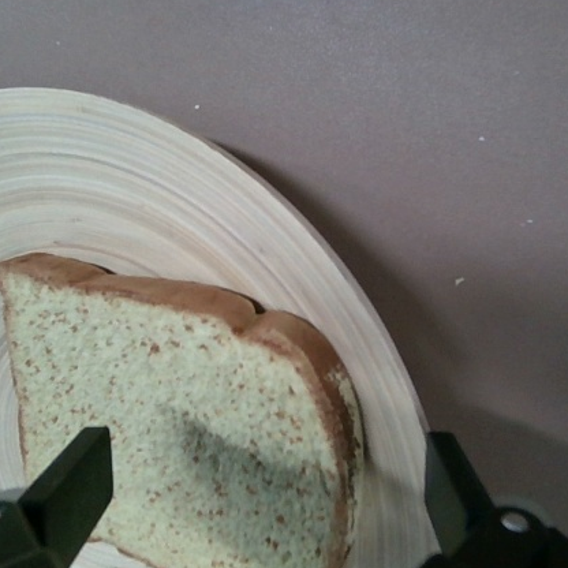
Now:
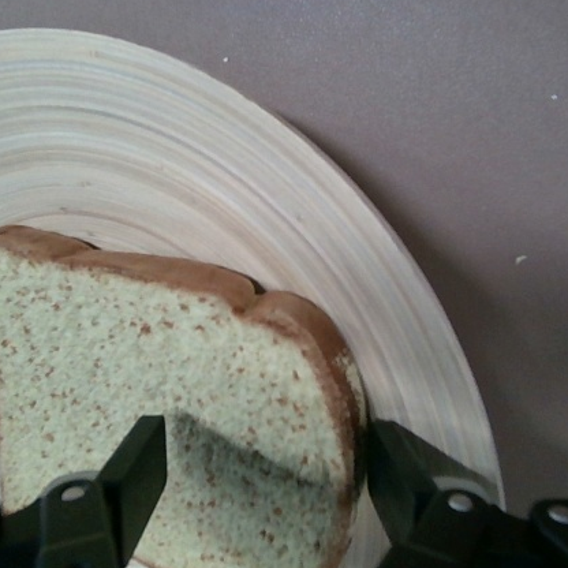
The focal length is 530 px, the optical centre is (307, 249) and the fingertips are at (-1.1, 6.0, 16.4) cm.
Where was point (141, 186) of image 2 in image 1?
[125, 222]
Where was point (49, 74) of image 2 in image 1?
[42, 126]
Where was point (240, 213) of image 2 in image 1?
[212, 246]
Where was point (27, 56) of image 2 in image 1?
[23, 111]
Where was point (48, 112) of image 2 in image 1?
[42, 158]
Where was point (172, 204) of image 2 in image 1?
[153, 237]
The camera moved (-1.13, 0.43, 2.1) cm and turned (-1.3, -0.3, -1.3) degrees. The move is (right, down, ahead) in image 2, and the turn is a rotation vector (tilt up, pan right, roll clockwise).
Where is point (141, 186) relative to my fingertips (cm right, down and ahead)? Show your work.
In image 1: (125, 222)
Lens distortion: small
With the camera's turn undone = (125, 222) rotated by (1.3, 0.3, 1.3) degrees = (129, 206)
Disparity in y = 206 − 186 = 20 px
Pixels from centre = 206 − 249 = -43 px
Depth = (focal length × move down − pixels from centre × move ahead) ÷ disparity = (530 × 0.43 − (-43) × 2.1) ÷ 20 = (227.9 − (-90.3)) ÷ 20 = 318.2 ÷ 20 = 15.9 cm
Right of the camera = (x − centre x) × depth ÷ focal length = (141 − 307) × 15.9 ÷ 530 = -5.0 cm
Down from the camera = (y − centre y) × depth ÷ focal length = (186 − 249) × 15.9 ÷ 530 = -1.9 cm
From the fingertips = (right, down, depth) − fingertips = (-5.0, -1.9, 15.9) − (-1.1, 6.0, 16.4) = (-3.9, -7.9, -0.5) cm
Between the fingers? no
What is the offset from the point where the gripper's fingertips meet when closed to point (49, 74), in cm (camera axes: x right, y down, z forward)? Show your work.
In image 1: (42, 126)
Lens distortion: small
With the camera's turn undone = (42, 126) rotated by (1.3, 0.3, 1.3) degrees = (47, 108)
Disparity in y = 108 − 74 = 34 px
Pixels from centre = 108 − 249 = -141 px
Depth = (focal length × move down − pixels from centre × move ahead) ÷ disparity = (530 × 0.43 − (-141) × 2.1) ÷ 34 = (227.9 − (-296.1)) ÷ 34 = 524 ÷ 34 = 15.4 cm
Right of the camera = (x − centre x) × depth ÷ focal length = (49 − 307) × 15.4 ÷ 530 = -7.5 cm
Down from the camera = (y − centre y) × depth ÷ focal length = (74 − 249) × 15.4 ÷ 530 = -5.1 cm
From the fingertips = (right, down, depth) − fingertips = (-7.5, -5.1, 15.4) − (-1.1, 6.0, 16.4) = (-6.4, -11.1, -1.0) cm
Between the fingers? no
